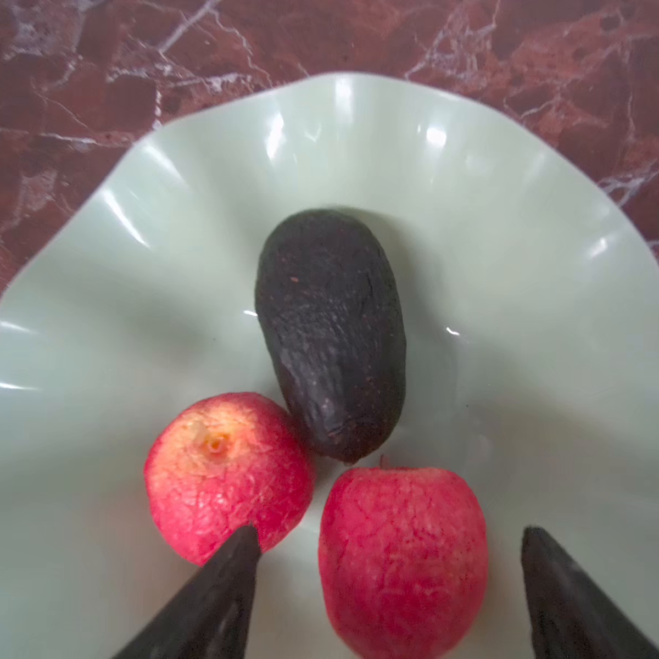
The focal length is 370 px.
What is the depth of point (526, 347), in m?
0.138
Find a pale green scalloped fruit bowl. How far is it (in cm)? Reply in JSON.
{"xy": [99, 239], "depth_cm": 14.5}
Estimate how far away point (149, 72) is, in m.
0.241
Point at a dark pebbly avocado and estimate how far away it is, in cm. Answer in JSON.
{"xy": [330, 331], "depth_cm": 12.5}
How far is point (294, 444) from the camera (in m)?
0.133
